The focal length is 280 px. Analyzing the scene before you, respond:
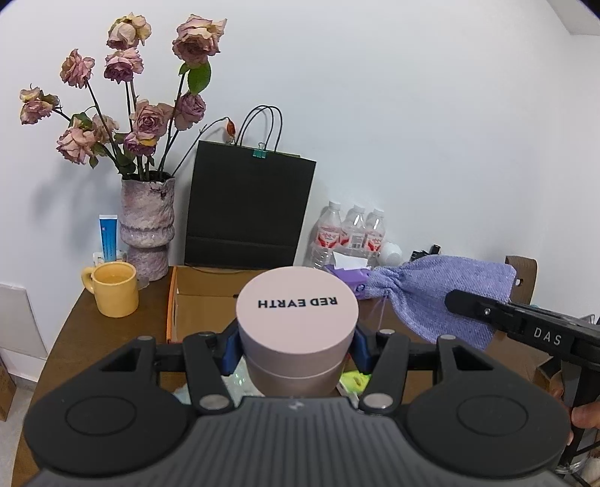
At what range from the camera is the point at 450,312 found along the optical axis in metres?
0.20

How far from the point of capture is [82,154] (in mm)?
333

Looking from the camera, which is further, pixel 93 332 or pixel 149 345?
pixel 93 332

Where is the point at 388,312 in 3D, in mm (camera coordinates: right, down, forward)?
(237, 157, 693)

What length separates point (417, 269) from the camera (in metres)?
0.24

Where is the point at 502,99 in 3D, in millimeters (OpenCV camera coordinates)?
(812, -604, 759)

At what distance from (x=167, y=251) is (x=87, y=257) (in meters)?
0.27

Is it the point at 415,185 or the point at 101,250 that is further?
the point at 415,185

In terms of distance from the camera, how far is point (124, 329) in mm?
432

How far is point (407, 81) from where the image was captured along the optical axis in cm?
65.9

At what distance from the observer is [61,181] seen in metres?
0.52

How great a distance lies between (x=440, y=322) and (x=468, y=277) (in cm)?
4.6

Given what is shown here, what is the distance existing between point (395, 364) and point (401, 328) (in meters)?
0.61

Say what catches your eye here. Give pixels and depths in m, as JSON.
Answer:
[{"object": "pale pink jar", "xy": [296, 330], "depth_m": 0.107}]

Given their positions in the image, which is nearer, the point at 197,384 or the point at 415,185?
the point at 197,384

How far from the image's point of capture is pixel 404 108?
0.69m

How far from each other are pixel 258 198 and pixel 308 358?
1.668 ft

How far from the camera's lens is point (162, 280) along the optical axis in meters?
0.61
